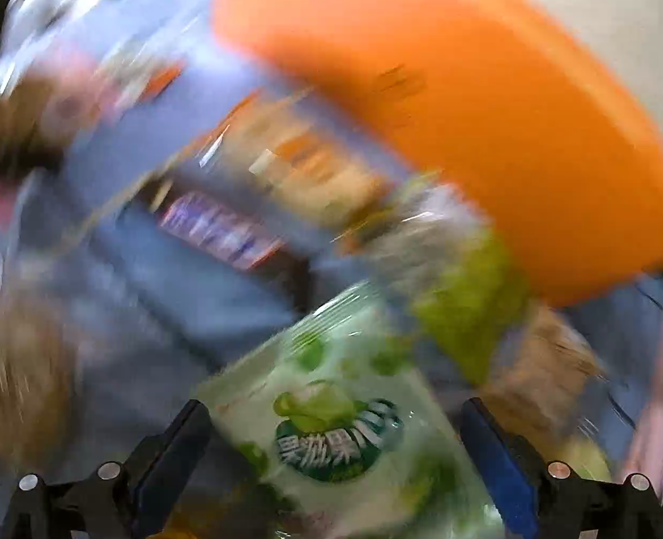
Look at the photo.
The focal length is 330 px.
> Relative to the camera, is the spot at <85, 190> farther off than the spot at <302, 131>?
nope
> Say the depth of the spot at <155, 188>. Answer in inches.
6.1 in
> What is the distance between the camera and the spot at <431, 259>? Answer in inches.
6.5 in
> Please report the distance between the lens and the spot at <316, 50>. Answer in inches.
6.4 in
